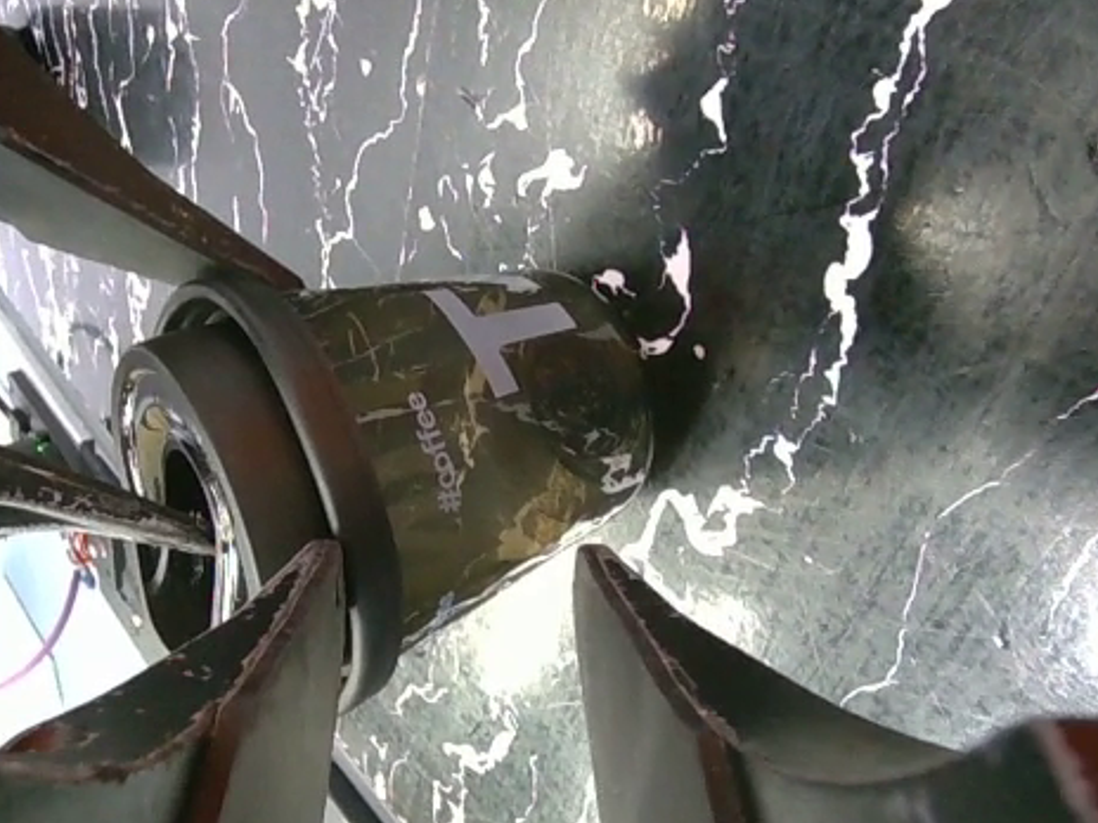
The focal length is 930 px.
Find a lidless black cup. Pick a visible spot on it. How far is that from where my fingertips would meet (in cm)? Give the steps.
Where the fingertips would meet: pixel (459, 561), depth ≈ 14.9 cm
Lidless black cup: pixel (453, 429), depth ≈ 16.7 cm
Ahead = object depth − fingertip depth = 16.7 − 14.9 = 1.8 cm
Right of the fingertips ≈ -0.1 cm
Down from the fingertips ≈ -2.1 cm
Straight-line distance = √(ahead² + right² + down²) = √(1.8² + (-0.1)² + (-2.1)²) = 2.8 cm
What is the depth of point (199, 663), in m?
0.094
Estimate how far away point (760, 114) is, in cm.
17.8
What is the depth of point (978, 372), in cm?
15.9
